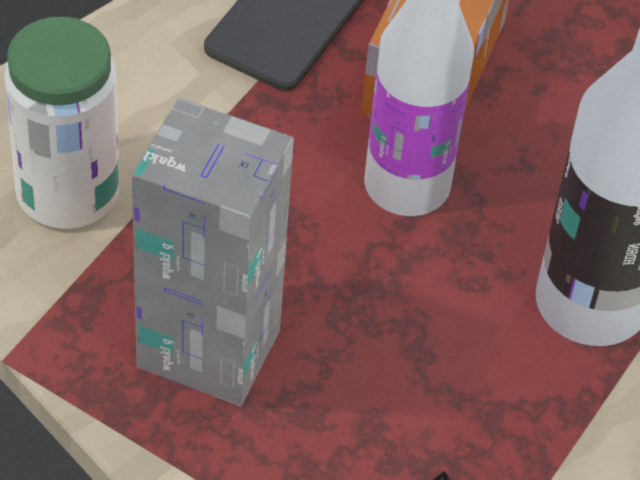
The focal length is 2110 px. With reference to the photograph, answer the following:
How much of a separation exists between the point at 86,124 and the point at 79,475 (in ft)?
3.600

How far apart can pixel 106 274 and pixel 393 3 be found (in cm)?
27.2

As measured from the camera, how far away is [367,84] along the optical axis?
57.44 inches

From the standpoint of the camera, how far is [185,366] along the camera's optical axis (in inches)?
52.22

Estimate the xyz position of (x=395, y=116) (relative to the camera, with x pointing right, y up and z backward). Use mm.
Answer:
(49, 80, -1360)

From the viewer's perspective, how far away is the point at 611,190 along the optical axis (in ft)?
4.117

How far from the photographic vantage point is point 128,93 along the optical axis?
148.8 cm

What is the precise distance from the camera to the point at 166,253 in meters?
1.238

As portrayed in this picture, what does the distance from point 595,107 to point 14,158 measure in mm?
389

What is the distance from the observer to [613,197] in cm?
125.9

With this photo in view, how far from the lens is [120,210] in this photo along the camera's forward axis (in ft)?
4.678

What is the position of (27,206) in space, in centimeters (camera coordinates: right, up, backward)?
(-19.5, 2.2, -140.4)

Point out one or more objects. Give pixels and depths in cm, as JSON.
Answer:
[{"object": "box", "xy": [210, 249], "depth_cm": 121.7}]

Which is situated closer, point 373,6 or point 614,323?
point 614,323

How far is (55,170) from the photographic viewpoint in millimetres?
1357

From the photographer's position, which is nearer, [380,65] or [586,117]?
[586,117]

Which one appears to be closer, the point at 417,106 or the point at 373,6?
the point at 417,106

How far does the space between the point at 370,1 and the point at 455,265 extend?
244mm
